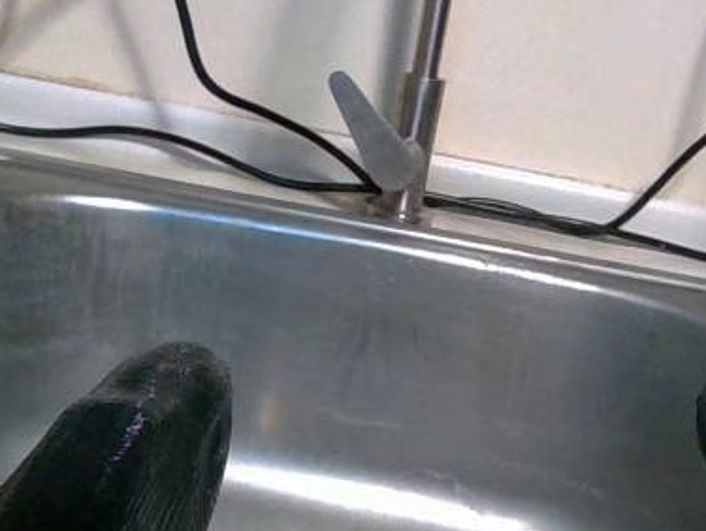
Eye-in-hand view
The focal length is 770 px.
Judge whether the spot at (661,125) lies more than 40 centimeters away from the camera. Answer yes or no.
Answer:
yes
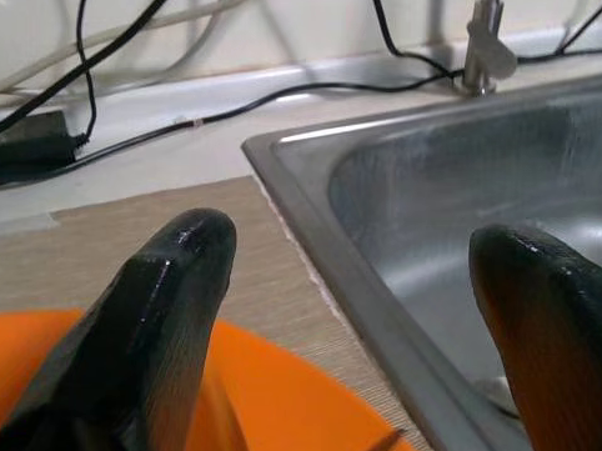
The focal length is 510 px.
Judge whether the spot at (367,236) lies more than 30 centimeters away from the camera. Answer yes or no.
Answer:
yes
